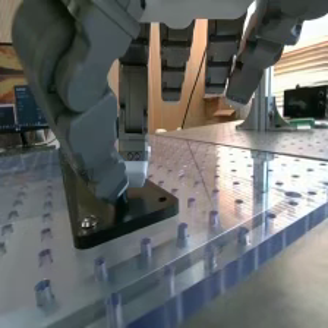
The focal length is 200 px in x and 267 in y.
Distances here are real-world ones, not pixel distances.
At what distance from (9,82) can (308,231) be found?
120.0 cm

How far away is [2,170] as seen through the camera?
0.31m

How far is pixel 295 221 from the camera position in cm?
11.6

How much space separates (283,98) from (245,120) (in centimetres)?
217.9

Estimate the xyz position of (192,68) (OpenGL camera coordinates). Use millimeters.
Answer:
(428, 1164, -3247)

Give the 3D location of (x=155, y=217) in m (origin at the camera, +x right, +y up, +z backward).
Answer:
(-0.006, -0.026, -0.126)

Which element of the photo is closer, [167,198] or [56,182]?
[167,198]

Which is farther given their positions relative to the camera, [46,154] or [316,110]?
[316,110]

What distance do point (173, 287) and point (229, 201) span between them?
7.8cm

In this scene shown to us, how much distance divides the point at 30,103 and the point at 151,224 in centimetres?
109.0

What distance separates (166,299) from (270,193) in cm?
10.9

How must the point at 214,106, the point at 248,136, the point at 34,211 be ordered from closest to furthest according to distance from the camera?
the point at 34,211, the point at 248,136, the point at 214,106

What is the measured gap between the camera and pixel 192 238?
0.11 m

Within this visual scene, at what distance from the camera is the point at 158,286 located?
0.275 feet

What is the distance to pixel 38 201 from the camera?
179 mm

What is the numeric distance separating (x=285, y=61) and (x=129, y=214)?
9.640 feet

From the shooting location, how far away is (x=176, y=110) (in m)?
3.16

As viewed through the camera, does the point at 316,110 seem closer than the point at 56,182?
No

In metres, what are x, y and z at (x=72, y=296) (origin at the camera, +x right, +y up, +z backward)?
(-0.038, -0.041, -0.080)

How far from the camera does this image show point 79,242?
0.11 m

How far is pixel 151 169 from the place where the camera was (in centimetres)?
24.2

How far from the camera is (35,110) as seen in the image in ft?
3.19

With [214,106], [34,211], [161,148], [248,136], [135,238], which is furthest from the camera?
[214,106]
